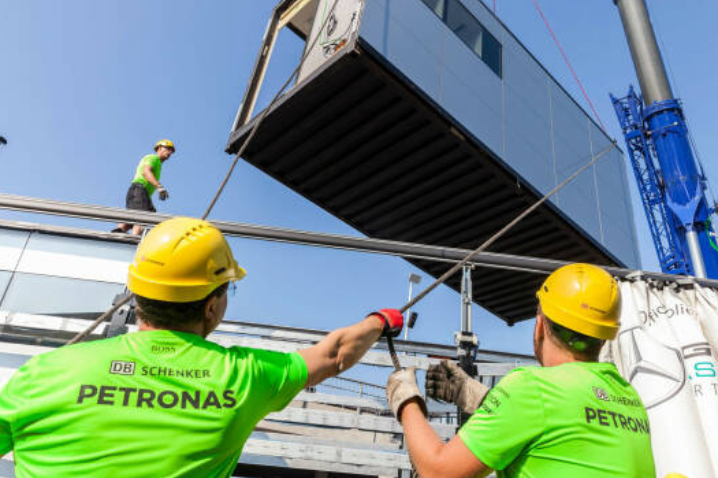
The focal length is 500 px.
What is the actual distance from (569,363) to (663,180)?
7.67 meters

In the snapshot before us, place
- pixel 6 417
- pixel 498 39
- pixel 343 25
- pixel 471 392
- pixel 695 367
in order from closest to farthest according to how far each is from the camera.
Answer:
pixel 6 417 → pixel 471 392 → pixel 695 367 → pixel 343 25 → pixel 498 39

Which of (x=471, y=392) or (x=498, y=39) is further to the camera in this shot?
(x=498, y=39)

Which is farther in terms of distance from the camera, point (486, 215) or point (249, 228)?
point (486, 215)

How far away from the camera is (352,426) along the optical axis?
12.9ft

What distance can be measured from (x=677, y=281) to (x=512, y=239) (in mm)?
7378

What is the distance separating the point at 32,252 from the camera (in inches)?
150

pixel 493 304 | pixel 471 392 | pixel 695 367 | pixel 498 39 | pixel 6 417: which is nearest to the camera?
pixel 6 417

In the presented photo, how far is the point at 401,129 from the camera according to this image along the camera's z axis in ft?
30.3

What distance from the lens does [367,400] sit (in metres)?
4.29

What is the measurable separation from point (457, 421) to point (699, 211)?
6444 mm

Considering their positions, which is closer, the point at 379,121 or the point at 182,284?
the point at 182,284

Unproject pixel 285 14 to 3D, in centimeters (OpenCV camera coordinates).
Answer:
(-164, -502, 1121)

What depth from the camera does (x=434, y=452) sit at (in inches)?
65.3

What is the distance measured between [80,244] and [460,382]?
9.90ft

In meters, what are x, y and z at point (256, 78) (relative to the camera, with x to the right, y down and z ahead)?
(-2.13, -3.35, 10.52)

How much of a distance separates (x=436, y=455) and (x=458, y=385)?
70 cm

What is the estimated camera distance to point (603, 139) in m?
13.4

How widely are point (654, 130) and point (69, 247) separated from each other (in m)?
8.60

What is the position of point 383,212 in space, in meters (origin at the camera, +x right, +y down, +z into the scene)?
(0.58, -0.61, 11.64)

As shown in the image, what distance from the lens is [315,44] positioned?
9.22 meters

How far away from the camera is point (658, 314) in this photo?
3.72 metres

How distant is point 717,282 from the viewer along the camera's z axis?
12.9 ft
